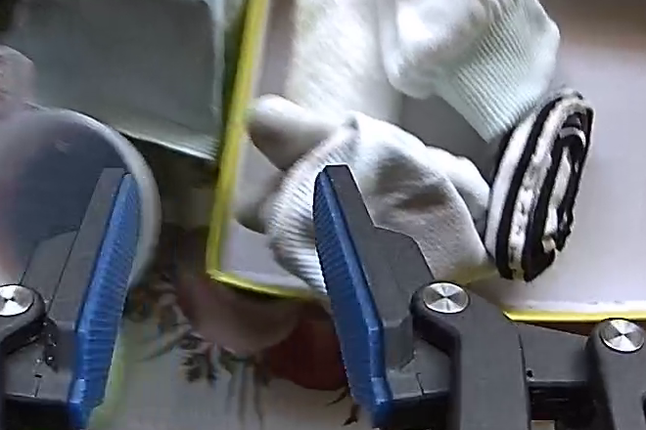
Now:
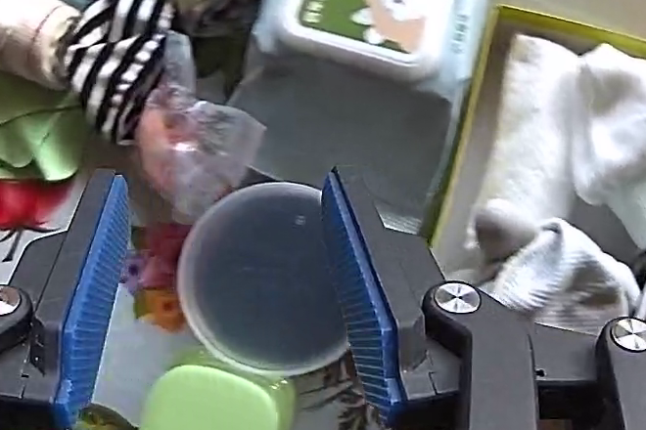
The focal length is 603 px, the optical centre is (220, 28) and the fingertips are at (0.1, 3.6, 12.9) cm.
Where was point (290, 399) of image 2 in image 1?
[122, 349]
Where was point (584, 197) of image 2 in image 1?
[404, 90]
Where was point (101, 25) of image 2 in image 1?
out of view
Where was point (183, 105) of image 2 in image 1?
out of view
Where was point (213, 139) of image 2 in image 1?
out of view
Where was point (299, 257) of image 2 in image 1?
[74, 188]
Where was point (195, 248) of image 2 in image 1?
out of view
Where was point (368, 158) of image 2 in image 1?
[149, 80]
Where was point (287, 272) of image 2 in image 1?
[63, 204]
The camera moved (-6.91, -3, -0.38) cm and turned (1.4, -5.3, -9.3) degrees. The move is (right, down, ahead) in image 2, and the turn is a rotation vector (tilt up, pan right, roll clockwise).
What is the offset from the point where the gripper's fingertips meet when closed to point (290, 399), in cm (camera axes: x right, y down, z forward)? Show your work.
Same point in image 1: (122, 349)
Lens distortion: too large to triangulate
Estimated depth ≈ 19.7 cm
Right of the camera ≈ 2.7 cm
Down from the camera ≈ 14.1 cm
From the fingertips = (right, down, depth) - fingertips = (2.7, 14.1, 19.7) - (0.1, 3.6, 12.9) = (2.6, 10.5, 6.8) cm
Is that point where the fingertips would close? no
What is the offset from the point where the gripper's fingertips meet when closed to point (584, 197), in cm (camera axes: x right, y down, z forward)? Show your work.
Same point in image 1: (404, 90)
Lens distortion: too large to triangulate
Estimated depth ≈ 20.6 cm
Right of the camera ≈ 14.8 cm
Down from the camera ≈ 6.9 cm
From the fingertips = (right, down, depth) - fingertips = (14.8, 6.9, 20.6) - (0.1, 3.6, 12.9) = (14.7, 3.3, 7.7) cm
Is that point where the fingertips would close? no
